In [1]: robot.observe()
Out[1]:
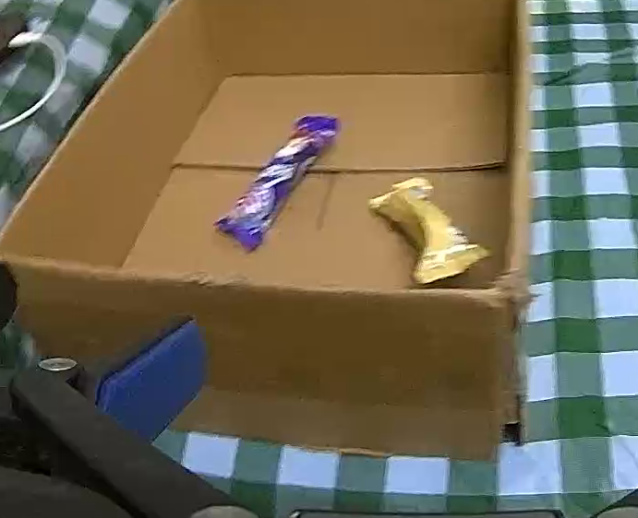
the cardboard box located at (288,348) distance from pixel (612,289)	22 centimetres.
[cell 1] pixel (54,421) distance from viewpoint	8 centimetres.
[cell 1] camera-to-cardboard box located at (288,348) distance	32 centimetres.
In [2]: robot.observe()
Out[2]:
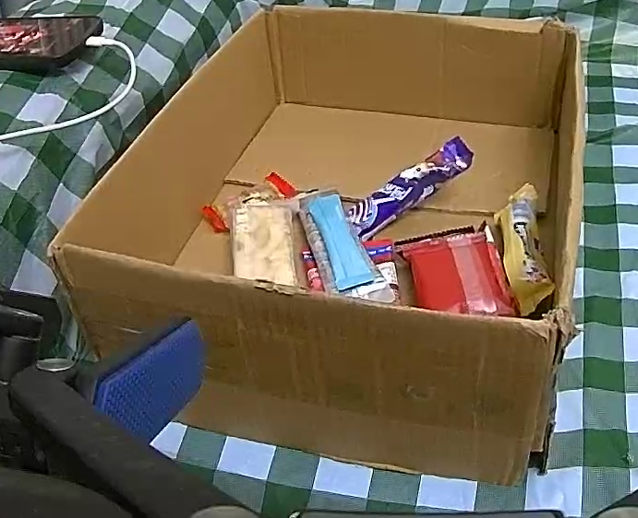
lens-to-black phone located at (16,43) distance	50 centimetres.
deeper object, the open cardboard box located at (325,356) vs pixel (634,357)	Pixel (634,357).
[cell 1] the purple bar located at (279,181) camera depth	48 centimetres.
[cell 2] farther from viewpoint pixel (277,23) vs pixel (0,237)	Pixel (277,23).
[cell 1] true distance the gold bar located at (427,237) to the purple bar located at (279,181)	13 centimetres.
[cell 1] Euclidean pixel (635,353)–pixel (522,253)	14 centimetres.
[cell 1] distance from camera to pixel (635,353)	37 centimetres.
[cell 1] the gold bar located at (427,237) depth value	39 centimetres.
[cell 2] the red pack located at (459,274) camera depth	42 centimetres.
